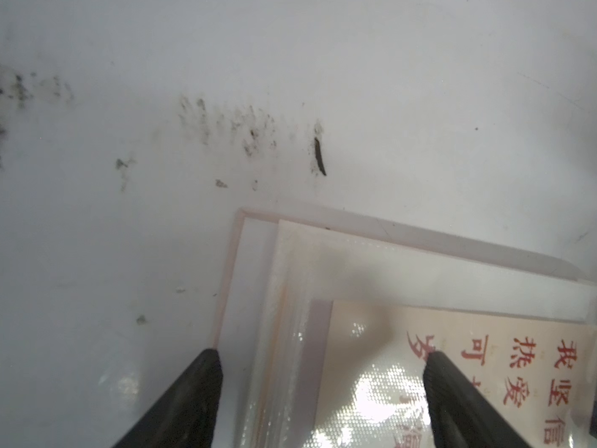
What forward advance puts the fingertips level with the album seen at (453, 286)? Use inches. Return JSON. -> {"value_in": 1.3}
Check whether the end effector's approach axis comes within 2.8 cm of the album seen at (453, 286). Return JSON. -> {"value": false}
